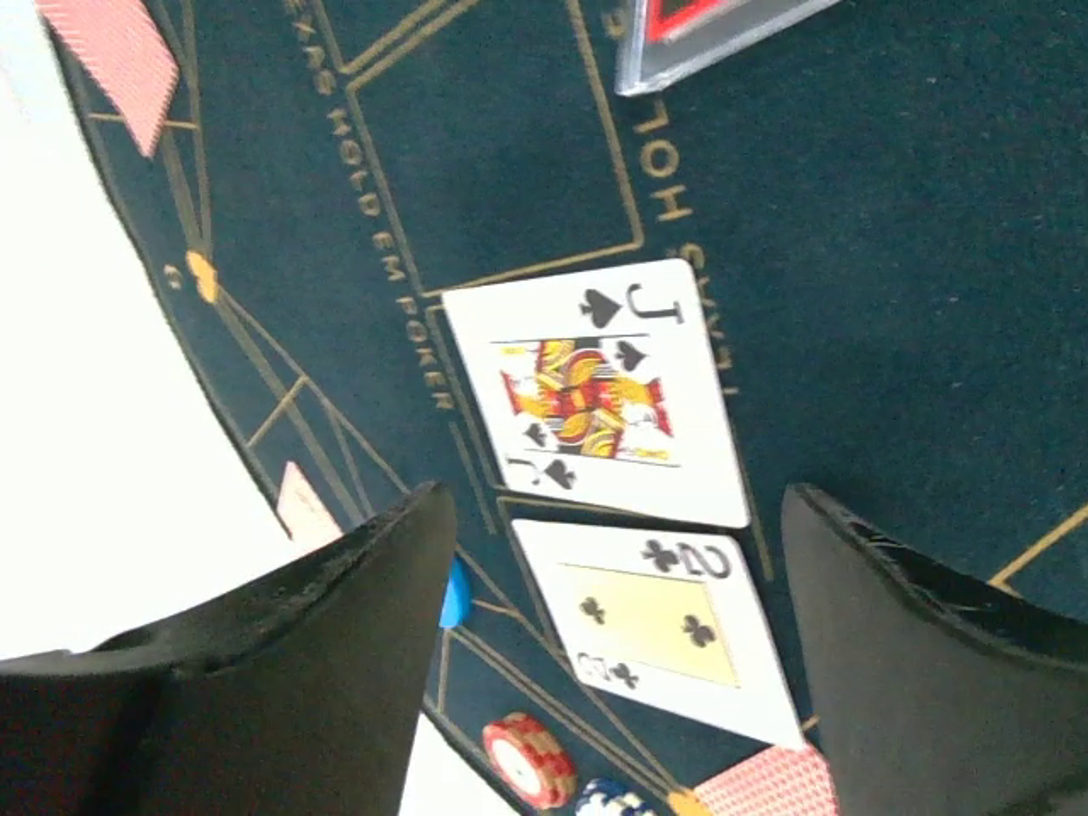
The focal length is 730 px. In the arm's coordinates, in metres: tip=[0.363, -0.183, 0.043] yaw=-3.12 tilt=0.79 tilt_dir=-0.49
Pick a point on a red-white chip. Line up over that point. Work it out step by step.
Red-white chip: at (531, 760)
Spot straight below the gripper: (693, 441)
Offset right in the image ≈ -0.060 m
Offset up in the image ≈ -0.166 m
Image right, in the arm's axes = (cos(yaw), sin(yaw)) = (cos(-3.12), sin(-3.12)) = (-1.000, -0.022)
Image up, in the arm's axes = (-sin(yaw), cos(yaw)) = (0.022, -1.000)
Move = offset right * image right + offset up * image up = -0.060 * (-1.000, -0.022) + (-0.166) * (0.022, -1.000) = (0.056, 0.167) m
New position = tip + move = (0.363, -0.183) + (0.056, 0.167) = (0.419, -0.016) m
Distance to move = sqrt(0.056^2 + 0.167^2) = 0.176 m
Lined up already (within 0.02 m)? 0.176 >= 0.02, so no
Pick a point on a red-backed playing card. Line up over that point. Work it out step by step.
Red-backed playing card: at (776, 782)
Spot straight below the gripper: (693, 441)
Offset right in the image ≈ 0.033 m
Offset up in the image ≈ -0.098 m
Image right, in the arm's axes = (cos(yaw), sin(yaw)) = (cos(-3.12), sin(-3.12)) = (-1.000, -0.022)
Image up, in the arm's axes = (-sin(yaw), cos(yaw)) = (0.022, -1.000)
Move = offset right * image right + offset up * image up = 0.033 * (-1.000, -0.022) + (-0.098) * (0.022, -1.000) = (-0.035, 0.097) m
New position = tip + move = (0.363, -0.183) + (-0.035, 0.097) = (0.328, -0.086) m
Distance to move = sqrt((-0.035)^2 + 0.097^2) = 0.103 m
Lined up already (within 0.02 m)? 0.103 >= 0.02, so no
